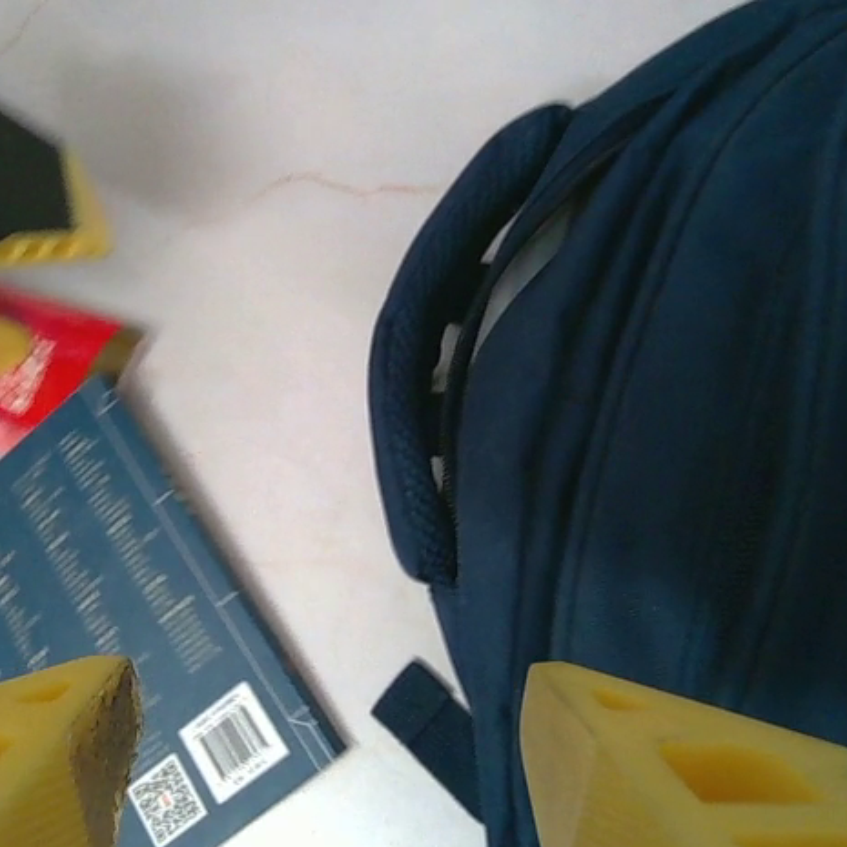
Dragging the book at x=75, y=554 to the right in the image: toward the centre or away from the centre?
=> Toward the centre
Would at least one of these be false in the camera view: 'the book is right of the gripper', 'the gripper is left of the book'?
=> Yes
